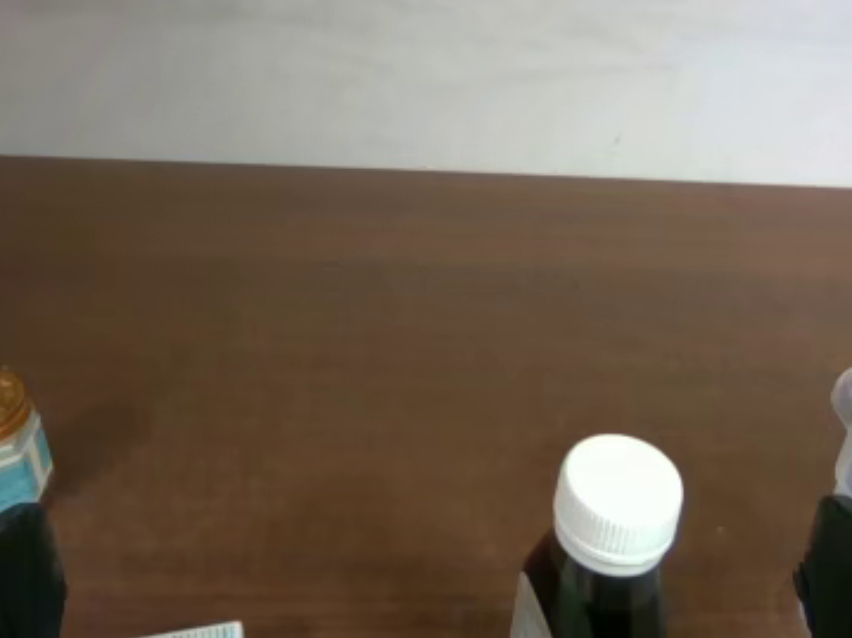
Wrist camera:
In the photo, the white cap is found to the right of the gripper.
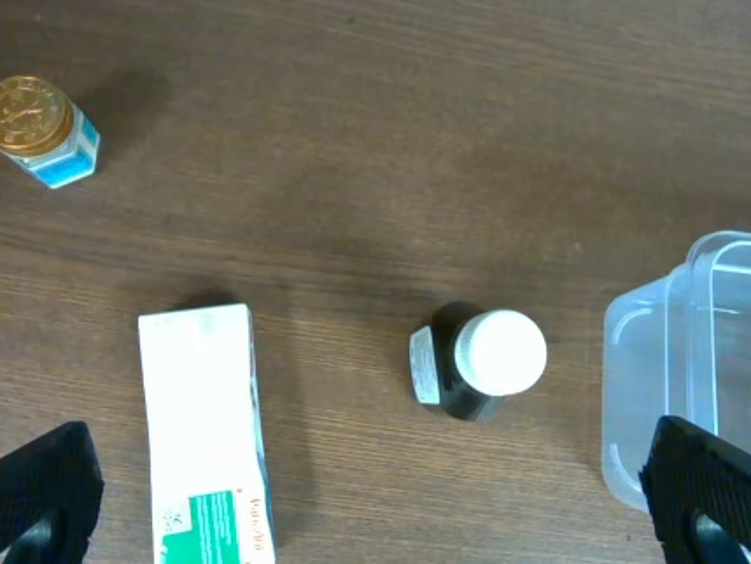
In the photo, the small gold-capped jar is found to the left of the gripper.
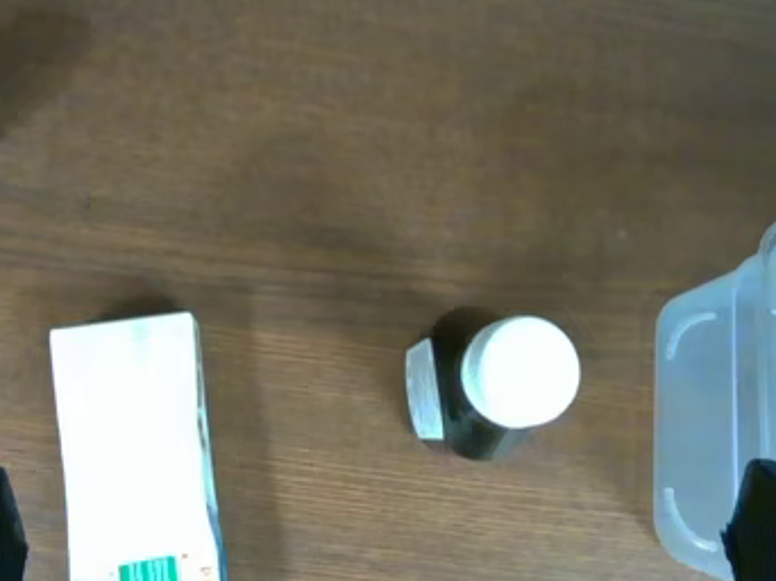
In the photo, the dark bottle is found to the right of the gripper.
